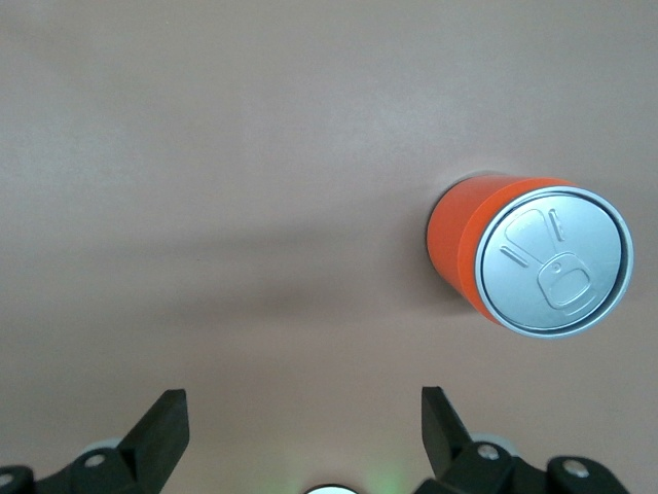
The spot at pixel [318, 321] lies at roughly 0.65 metres from the camera.
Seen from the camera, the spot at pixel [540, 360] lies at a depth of 0.65 metres.
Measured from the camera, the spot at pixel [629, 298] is 0.62 metres away.
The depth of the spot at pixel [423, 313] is 0.64 metres.
